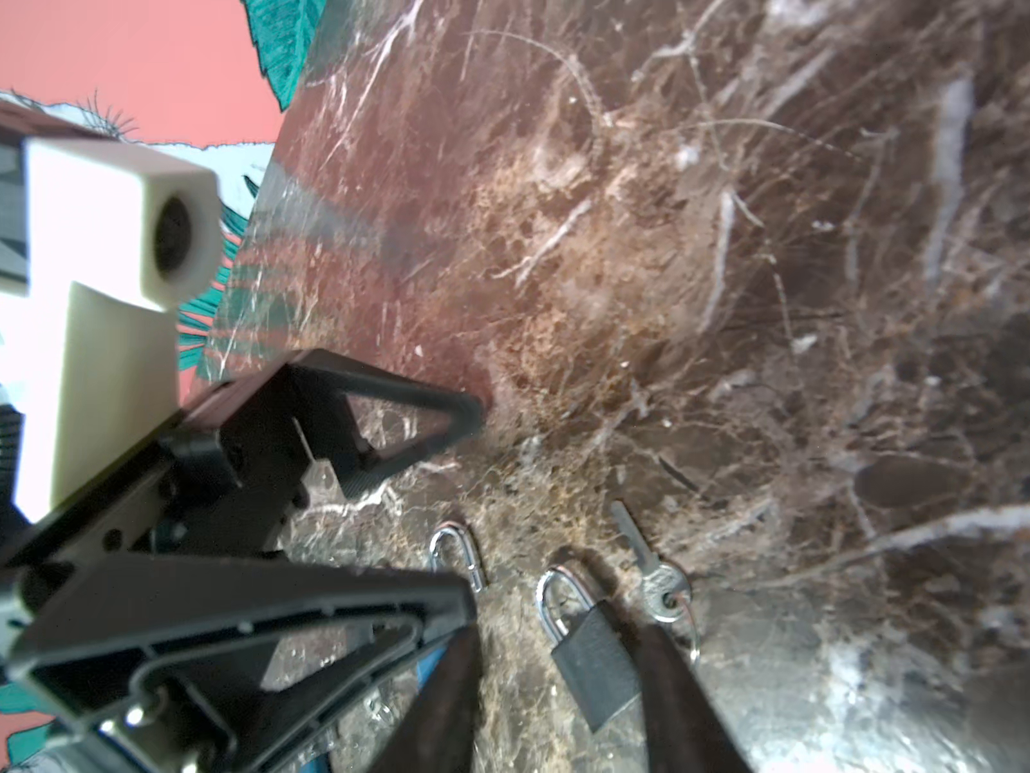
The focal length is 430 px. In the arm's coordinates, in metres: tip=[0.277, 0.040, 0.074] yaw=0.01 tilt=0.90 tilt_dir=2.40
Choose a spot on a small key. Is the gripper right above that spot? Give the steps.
Small key: pixel (665, 583)
Going straight down, the gripper lands at: (678, 583)
Offset right in the image ≈ -0.004 m
Offset up in the image ≈ -0.001 m
Image right, in the arm's axes = (cos(yaw), sin(yaw)) = (cos(0.01), sin(0.01)) = (1.000, 0.010)
Image up, in the arm's axes = (-sin(yaw), cos(yaw)) = (-0.010, 1.000)
Move = offset right × image right + offset up × image up = -0.004 × (1.000, 0.010) + (-0.001) × (-0.010, 1.000) = (-0.004, -0.001) m
Target = tip + move = (0.277, 0.040) + (-0.004, -0.001) = (0.273, 0.039) m
Distance to move = √((-0.004)² + (-0.001)²) = 0.004 m
Lined up (within 0.02 m)? 0.004 < 0.02, so yes
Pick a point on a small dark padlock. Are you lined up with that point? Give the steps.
Small dark padlock: pixel (592, 661)
Going straight down, the gripper lands at: (678, 583)
Offset right in the image ≈ -0.027 m
Offset up in the image ≈ -0.027 m
Image right, in the arm's axes = (cos(yaw), sin(yaw)) = (cos(0.01), sin(0.01)) = (1.000, 0.010)
Image up, in the arm's axes = (-sin(yaw), cos(yaw)) = (-0.010, 1.000)
Move = offset right × image right + offset up × image up = -0.027 × (1.000, 0.010) + (-0.027) × (-0.010, 1.000) = (-0.027, -0.027) m
Target = tip + move = (0.277, 0.040) + (-0.027, -0.027) = (0.250, 0.013) m
Distance to move = √((-0.027)² + (-0.027)²) = 0.038 m
Lined up (within 0.02 m)? 0.038 ≥ 0.02, so no
